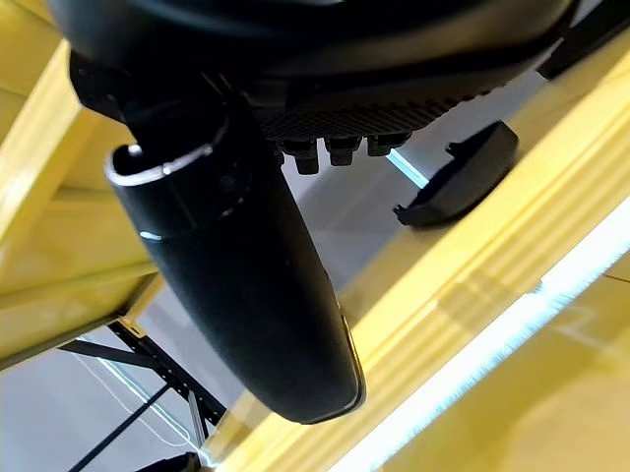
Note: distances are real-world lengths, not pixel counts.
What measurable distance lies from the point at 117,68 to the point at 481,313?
0.814 feet

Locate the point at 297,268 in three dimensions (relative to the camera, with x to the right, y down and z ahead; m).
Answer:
(-0.004, 0.005, 0.061)

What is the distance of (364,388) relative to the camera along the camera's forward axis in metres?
0.094

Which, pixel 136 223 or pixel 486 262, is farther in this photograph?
pixel 486 262

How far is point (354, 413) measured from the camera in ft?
0.793

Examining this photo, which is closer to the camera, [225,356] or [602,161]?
[225,356]

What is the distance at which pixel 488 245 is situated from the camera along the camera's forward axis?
0.735ft

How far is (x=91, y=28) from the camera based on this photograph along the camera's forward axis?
41mm

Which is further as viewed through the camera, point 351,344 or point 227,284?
point 351,344

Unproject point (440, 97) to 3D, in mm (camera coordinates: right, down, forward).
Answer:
(22, -26, 53)

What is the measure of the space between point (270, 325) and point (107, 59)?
52 mm

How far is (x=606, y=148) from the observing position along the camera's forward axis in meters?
0.202

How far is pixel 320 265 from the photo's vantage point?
0.229 ft

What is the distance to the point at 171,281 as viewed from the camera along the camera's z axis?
0.191ft

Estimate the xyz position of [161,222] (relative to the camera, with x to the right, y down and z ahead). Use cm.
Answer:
(-2.6, -0.3, 5.0)

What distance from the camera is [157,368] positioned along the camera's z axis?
2.519 ft

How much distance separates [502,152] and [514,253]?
128 mm

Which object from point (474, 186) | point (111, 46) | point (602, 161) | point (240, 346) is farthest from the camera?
point (474, 186)

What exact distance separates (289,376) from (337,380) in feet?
0.043

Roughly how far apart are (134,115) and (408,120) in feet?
0.164

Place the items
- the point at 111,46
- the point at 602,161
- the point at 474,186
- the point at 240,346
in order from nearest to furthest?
the point at 111,46, the point at 240,346, the point at 602,161, the point at 474,186

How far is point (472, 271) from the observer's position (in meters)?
0.224

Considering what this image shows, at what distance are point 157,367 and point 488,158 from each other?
85.0 cm
